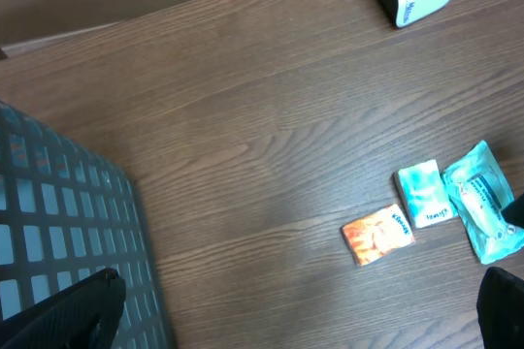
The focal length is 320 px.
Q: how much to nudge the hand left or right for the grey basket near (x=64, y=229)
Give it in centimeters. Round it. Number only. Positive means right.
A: -18
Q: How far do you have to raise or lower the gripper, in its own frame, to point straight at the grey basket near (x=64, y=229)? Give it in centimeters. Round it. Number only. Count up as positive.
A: -8
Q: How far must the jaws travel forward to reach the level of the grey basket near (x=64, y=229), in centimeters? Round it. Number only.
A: 14
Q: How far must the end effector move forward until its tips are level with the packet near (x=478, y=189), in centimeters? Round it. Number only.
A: 26
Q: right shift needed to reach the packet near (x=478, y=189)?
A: yes
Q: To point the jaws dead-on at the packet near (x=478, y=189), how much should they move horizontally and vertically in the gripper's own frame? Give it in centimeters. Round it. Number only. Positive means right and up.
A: (22, -11)
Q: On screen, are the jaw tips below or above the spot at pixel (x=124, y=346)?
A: above
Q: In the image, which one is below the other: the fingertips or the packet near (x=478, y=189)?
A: the fingertips
